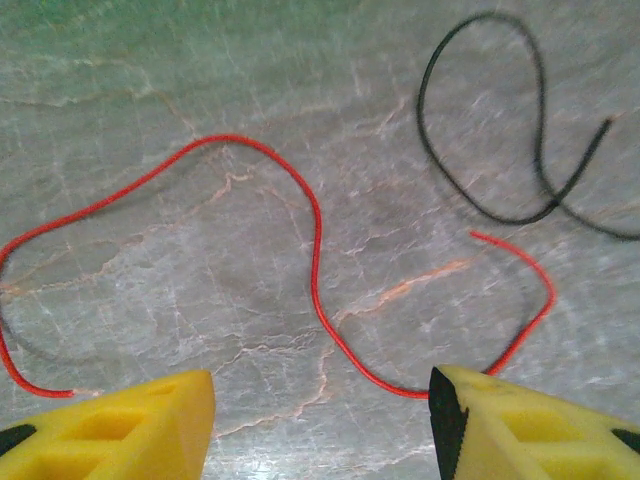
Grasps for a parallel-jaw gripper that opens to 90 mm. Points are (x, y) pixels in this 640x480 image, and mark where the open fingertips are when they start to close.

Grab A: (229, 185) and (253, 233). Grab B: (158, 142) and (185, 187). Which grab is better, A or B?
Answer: B

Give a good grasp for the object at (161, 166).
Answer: [[151, 146], [181, 190]]

